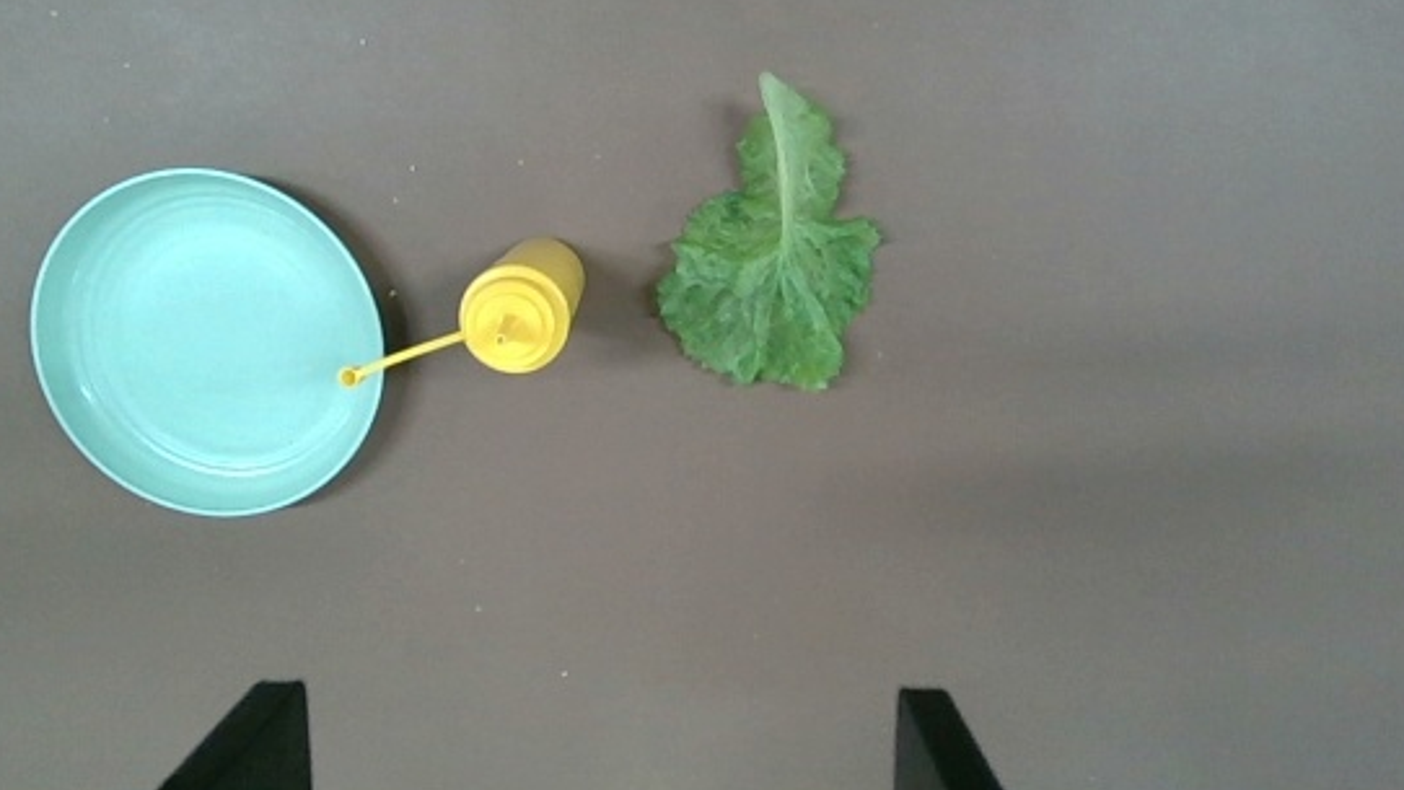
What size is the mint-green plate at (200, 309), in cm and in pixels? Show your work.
True size ≈ 19.6 cm
Edge pixels: (79, 213), (335, 470)
Size in pixels = sqrt((335 - 79)^2 + (470 - 213)^2) = 363 px
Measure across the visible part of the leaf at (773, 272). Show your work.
True size ≈ 13.9 cm
Edge pixels: (720, 372), (840, 151)
Size in pixels = sqrt((840 - 720)^2 + (372 - 151)^2) = 251 px
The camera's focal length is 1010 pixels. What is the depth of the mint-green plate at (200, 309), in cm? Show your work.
Depth = focal length * true size / size in pixels = 1010 * 19.6 / 363 = 54.5 cm
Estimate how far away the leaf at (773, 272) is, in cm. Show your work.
Depth = focal length * true size / size in pixels = 1010 * 13.9 / 251 = 55.9 cm
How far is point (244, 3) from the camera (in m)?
0.542
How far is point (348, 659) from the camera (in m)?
0.622
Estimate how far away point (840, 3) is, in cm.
53.7
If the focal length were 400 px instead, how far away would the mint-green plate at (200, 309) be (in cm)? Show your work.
Depth = focal length * true size / size in pixels = 400 * 19.6 / 363 = 21.6 cm
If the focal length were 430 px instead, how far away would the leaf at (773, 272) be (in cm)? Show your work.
Depth = focal length * true size / size in pixels = 430 * 13.9 / 251 = 23.8 cm
